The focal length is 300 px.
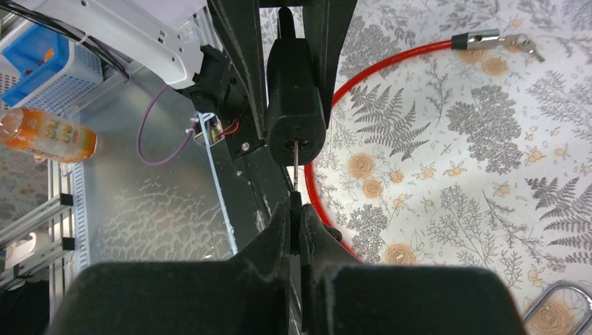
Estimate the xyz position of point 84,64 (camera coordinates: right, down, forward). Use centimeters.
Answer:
(-50.6, -25.1, 70.3)

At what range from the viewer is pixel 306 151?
15.6 centimetres

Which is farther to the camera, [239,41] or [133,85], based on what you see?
[133,85]

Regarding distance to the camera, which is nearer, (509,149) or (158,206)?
(509,149)

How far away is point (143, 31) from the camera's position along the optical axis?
36.0cm

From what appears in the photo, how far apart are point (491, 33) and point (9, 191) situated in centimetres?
238.0

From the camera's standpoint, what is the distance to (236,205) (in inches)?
20.76

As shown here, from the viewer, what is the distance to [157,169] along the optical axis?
2.029ft

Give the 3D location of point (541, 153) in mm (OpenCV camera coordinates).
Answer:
(313, -23, 385)

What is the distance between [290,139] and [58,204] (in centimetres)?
75.6

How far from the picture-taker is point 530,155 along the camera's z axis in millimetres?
389

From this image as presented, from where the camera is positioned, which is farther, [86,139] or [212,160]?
[86,139]

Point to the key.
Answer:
(295, 167)

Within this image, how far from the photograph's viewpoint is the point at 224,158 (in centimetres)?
56.3

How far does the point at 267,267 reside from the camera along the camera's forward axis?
0.240 ft

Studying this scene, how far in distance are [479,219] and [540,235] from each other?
6.7 centimetres

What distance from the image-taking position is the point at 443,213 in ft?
1.341

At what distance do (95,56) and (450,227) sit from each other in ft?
2.909
